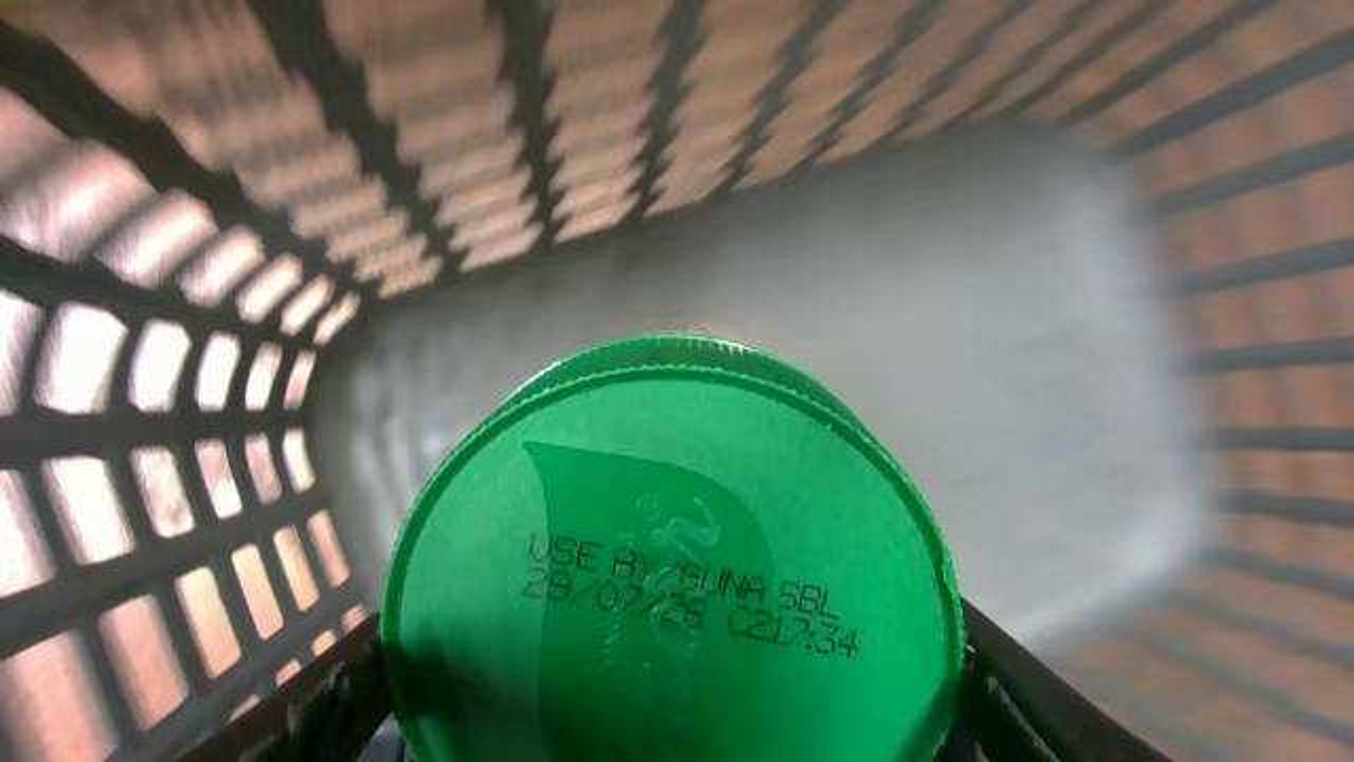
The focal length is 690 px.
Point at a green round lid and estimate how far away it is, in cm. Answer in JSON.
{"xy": [673, 595], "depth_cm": 7.5}
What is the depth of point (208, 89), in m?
0.115
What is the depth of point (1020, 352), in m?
0.317
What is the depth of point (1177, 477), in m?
0.316
